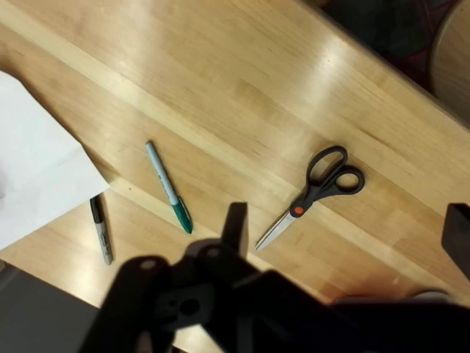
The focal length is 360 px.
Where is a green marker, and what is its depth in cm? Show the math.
Location: (169, 186)
Edge pixels: (146, 142), (191, 233)
Size in pixels = √((191 − 146)² + (233 − 142)²) = 102 px
True size ≈ 13.8 cm
Distance from the camera = focal length × true size / size in pixels = 360 × 13.8 / 102 = 48.7 cm
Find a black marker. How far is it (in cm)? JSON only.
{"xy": [102, 233], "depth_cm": 51.9}
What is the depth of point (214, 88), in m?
0.402
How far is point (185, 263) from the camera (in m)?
0.117
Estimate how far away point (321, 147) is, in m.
0.419
